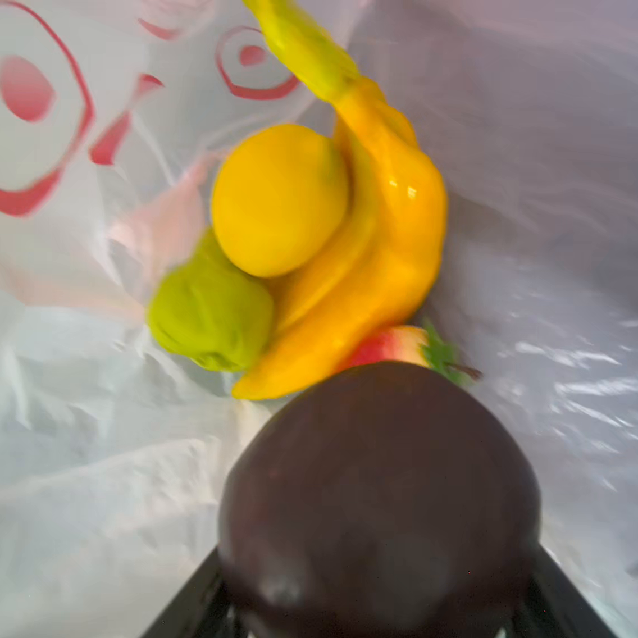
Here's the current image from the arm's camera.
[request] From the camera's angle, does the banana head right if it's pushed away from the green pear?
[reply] yes
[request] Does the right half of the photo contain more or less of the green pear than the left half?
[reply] less
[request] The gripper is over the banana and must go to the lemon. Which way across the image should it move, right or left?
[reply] left
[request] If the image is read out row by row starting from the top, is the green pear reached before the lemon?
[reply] no
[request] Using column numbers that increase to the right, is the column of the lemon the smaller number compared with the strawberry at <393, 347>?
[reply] yes
